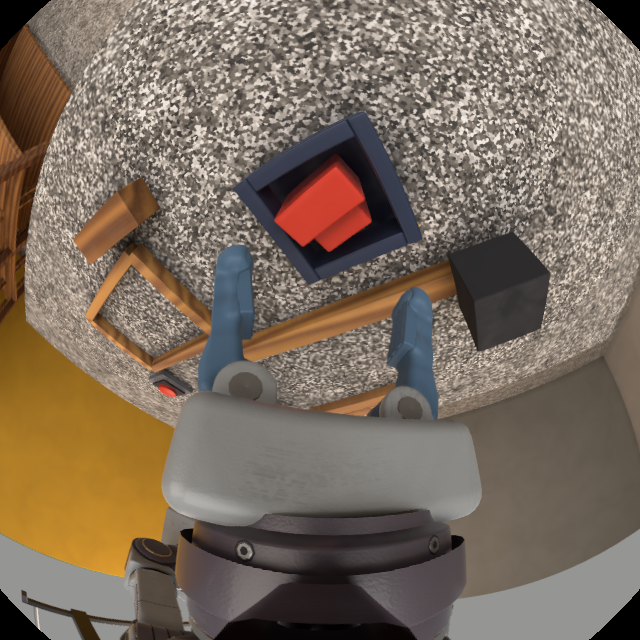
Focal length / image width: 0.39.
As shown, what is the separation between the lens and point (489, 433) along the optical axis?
220.2 centimetres

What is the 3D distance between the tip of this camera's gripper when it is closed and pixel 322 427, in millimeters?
85

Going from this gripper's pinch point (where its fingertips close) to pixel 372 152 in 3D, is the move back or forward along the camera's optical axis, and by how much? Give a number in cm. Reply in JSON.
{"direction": "forward", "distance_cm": 3.1}

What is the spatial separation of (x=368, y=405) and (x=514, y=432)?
2.75m

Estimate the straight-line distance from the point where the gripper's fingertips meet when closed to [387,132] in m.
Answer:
0.18

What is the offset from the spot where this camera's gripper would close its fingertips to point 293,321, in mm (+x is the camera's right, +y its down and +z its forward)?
(-43, 21, 252)

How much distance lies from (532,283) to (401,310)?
173mm

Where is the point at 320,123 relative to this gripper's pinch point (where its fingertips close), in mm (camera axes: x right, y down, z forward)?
(-4, -166, 65)

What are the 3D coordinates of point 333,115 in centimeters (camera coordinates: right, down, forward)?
(1.3, -18.9, 18.0)

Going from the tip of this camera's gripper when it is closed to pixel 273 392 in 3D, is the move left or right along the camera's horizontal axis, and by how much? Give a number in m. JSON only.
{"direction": "left", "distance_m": 0.017}

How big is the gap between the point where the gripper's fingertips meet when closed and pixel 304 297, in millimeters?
230

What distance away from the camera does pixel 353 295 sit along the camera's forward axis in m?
0.34

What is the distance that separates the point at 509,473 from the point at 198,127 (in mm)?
3230

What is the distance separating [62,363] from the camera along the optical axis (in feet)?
4.45

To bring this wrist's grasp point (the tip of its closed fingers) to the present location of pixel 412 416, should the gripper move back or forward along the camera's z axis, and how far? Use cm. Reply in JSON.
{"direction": "back", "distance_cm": 5.2}

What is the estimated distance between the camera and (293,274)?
1.056ft

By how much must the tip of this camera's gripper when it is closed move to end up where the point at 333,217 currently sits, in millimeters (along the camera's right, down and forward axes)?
(6, -60, 60)

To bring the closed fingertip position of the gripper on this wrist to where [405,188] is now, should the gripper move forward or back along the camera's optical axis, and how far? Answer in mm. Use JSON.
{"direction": "forward", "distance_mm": 107}

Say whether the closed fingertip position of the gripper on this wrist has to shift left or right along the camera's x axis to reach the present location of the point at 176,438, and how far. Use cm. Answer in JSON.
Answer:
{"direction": "left", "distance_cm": 3.1}

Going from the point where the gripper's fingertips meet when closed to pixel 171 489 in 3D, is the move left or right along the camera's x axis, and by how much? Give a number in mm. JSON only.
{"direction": "left", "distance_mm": 30}
